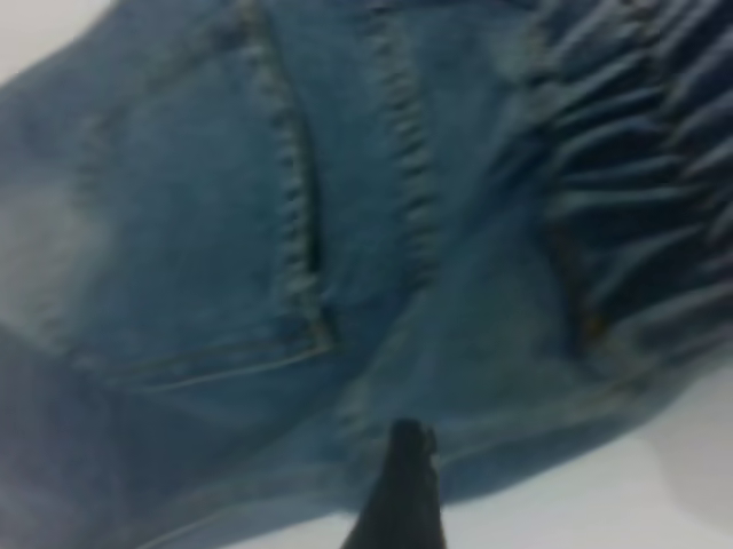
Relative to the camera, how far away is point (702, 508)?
0.575 ft

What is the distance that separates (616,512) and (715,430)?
3.5 cm

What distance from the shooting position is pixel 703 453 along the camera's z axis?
0.174 meters

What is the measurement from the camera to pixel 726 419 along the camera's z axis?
0.170 metres

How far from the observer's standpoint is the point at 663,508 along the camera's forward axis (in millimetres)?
181

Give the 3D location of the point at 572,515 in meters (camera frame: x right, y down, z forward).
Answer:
(0.059, 0.065, 0.194)

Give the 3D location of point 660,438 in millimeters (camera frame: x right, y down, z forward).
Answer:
(77, 41, 180)

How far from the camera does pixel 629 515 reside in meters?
0.186

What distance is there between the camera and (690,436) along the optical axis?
17.5cm

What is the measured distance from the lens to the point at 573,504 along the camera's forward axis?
0.636 feet

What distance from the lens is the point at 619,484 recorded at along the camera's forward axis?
0.187m

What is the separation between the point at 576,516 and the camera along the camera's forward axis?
7.62 inches

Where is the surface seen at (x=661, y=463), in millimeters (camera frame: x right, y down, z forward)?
(77, 47, 180)
